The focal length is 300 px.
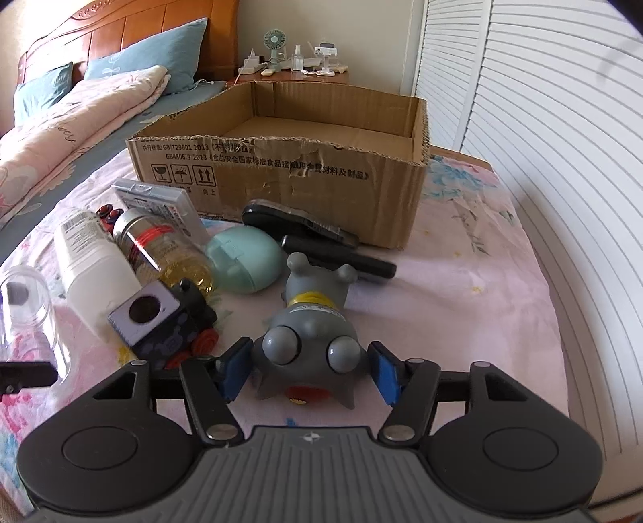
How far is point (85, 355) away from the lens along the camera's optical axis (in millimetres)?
155

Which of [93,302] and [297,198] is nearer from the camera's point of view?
[93,302]

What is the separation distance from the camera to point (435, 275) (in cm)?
20.8

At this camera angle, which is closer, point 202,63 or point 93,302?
point 93,302

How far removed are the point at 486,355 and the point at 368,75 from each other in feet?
4.847

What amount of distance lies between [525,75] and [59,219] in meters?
0.744

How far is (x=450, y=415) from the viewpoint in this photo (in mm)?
129

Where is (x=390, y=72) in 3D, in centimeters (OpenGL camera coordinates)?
(38.7, 99.3, -118.0)

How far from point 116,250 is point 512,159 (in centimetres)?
59.3

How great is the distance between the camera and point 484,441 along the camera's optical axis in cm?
4.8

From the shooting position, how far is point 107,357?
156 millimetres

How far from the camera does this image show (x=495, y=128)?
1.568 ft

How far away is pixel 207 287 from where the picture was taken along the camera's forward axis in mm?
185

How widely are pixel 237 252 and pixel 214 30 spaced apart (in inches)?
52.20

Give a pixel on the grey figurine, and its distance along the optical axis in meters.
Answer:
(310,342), 0.116 meters

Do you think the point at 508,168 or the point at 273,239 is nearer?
the point at 273,239

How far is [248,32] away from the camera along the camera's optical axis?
3.456ft

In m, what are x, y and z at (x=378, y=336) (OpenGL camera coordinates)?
(0.041, -0.036, -0.175)
